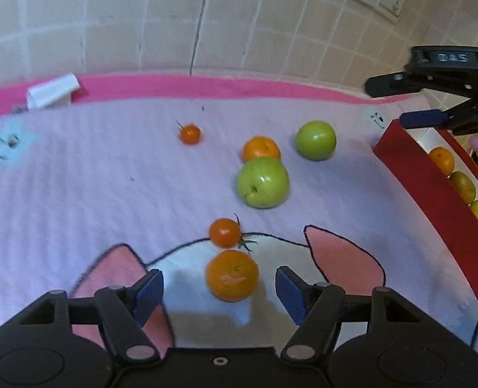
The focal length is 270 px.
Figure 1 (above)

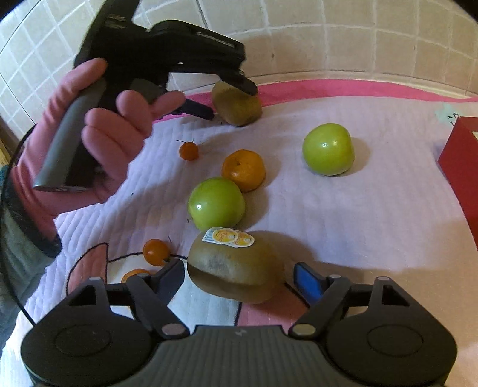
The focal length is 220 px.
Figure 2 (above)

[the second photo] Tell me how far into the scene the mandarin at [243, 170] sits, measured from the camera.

Approximately 19.8 cm

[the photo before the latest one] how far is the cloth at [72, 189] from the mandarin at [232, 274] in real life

Approximately 16.4 cm

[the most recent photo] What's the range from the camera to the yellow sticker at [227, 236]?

Approximately 14.2 cm

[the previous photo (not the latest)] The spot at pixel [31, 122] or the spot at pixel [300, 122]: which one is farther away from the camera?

The spot at pixel [300, 122]

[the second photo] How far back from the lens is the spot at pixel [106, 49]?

Approximately 10.9 cm

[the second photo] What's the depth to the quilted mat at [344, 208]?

Approximately 18.3 cm

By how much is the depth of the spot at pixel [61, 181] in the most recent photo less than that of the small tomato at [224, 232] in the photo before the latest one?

9.3 cm

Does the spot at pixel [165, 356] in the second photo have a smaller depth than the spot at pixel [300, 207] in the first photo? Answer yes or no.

Yes

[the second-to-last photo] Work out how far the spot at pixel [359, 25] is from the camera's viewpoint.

Approximately 38.1 cm

